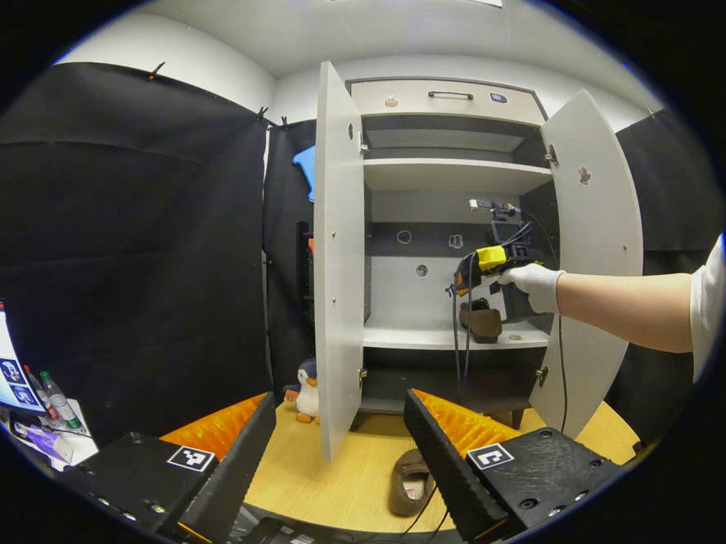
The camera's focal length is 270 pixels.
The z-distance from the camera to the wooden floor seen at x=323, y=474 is 39.1 centimeters.
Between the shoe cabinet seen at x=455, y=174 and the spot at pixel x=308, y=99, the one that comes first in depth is the shoe cabinet seen at x=455, y=174.
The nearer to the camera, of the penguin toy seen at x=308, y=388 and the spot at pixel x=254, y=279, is the penguin toy seen at x=308, y=388.
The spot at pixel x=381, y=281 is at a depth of 83.9 centimeters.
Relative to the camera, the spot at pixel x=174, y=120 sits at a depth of 59.1 centimeters.
